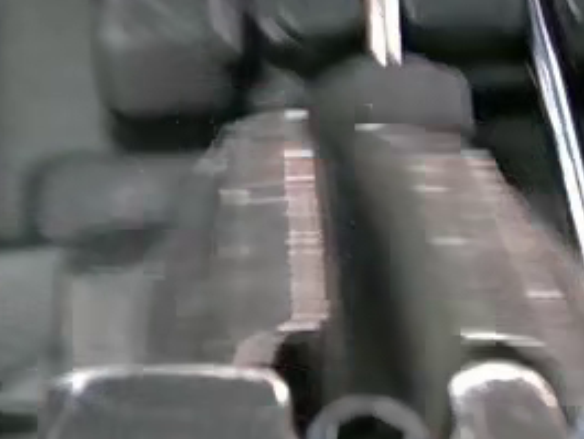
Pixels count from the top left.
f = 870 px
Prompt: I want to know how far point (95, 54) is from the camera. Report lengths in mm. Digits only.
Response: 139

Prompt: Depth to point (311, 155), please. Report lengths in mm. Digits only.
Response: 85

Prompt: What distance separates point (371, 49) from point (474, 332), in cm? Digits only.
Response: 6.7

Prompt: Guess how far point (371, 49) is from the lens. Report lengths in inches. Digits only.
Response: 4.9

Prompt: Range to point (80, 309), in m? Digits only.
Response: 0.123

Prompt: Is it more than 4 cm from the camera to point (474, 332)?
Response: yes

